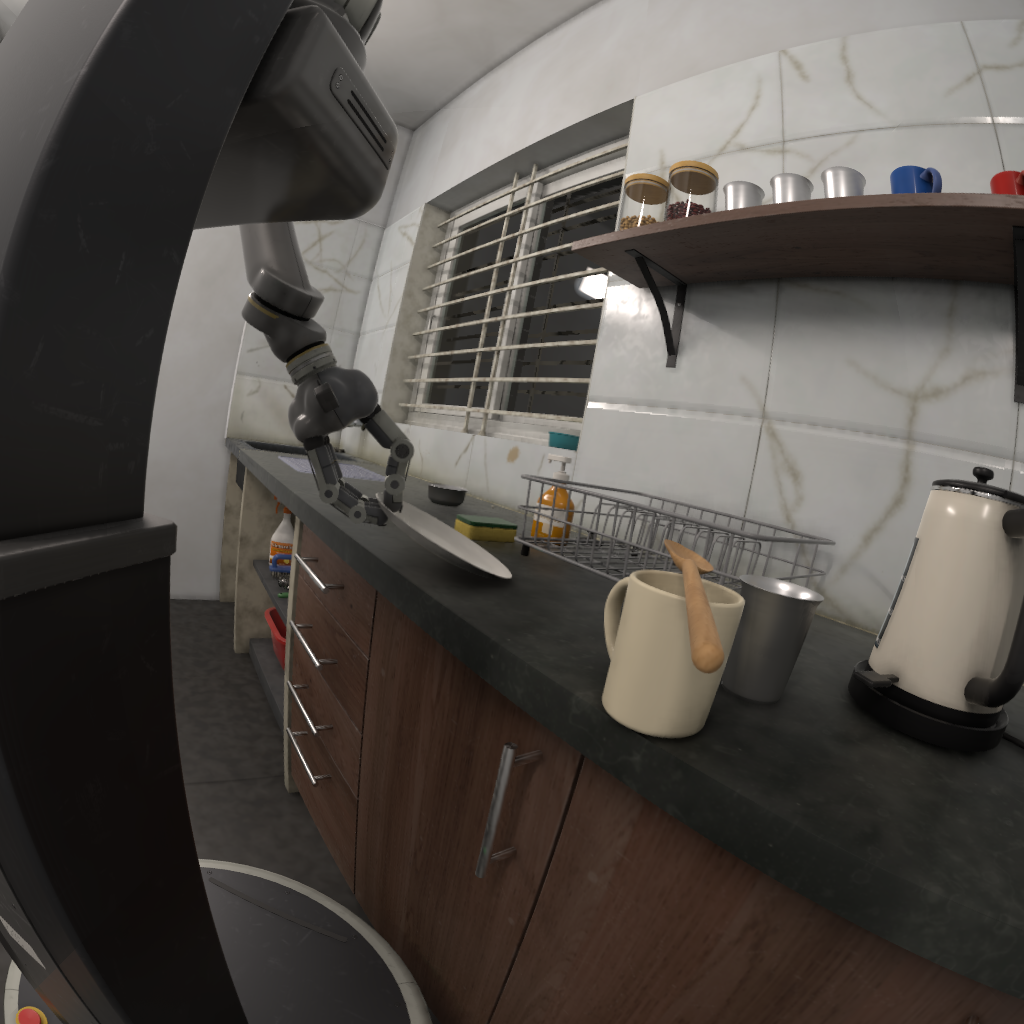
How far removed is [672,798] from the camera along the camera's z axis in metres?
0.28

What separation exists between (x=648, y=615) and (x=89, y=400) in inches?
12.36

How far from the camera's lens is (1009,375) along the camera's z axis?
484 mm

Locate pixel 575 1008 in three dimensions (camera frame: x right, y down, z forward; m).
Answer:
(0.065, 0.509, 0.351)

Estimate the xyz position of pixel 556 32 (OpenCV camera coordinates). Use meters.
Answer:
(0.172, -1.855, 1.378)

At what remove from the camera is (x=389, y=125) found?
0.31 meters

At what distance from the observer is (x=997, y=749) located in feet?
0.91

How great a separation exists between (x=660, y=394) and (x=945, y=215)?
2.193 ft

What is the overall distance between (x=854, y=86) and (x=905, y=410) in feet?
2.28

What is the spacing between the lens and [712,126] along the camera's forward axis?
2.934 feet

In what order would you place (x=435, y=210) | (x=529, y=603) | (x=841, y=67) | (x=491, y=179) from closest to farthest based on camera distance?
(x=529, y=603)
(x=841, y=67)
(x=491, y=179)
(x=435, y=210)

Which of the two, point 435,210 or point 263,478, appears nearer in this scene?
point 263,478

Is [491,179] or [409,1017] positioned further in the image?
[491,179]

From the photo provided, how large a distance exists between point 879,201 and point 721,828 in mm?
723

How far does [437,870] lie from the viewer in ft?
1.84

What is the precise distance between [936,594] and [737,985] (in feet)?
1.15

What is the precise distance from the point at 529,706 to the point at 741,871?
0.682 ft

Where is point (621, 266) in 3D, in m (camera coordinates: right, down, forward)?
(0.225, -0.503, 0.960)

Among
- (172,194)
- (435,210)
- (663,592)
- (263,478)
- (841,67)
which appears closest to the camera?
(172,194)

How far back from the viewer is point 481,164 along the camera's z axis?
1689 mm

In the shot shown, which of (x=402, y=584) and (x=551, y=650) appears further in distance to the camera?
(x=402, y=584)

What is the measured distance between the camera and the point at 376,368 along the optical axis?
2.23m

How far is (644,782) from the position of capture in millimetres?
295
